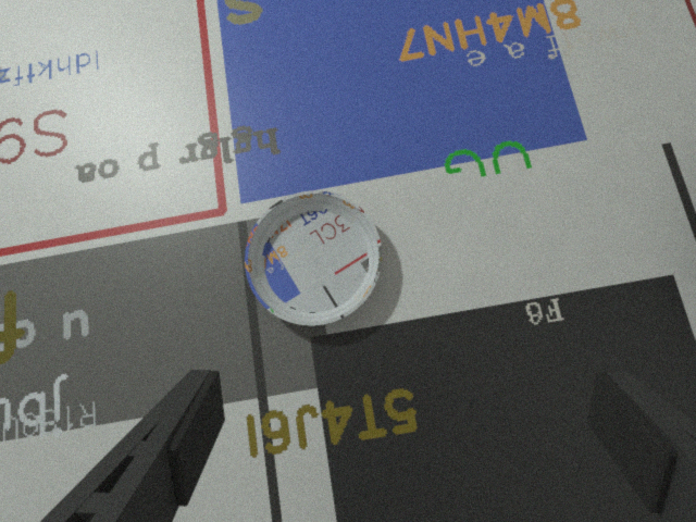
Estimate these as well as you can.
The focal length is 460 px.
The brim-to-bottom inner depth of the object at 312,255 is 7mm.
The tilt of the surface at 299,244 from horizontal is 0°.
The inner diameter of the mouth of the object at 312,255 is 50mm.
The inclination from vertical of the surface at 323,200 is 31°.
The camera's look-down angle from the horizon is 77°.
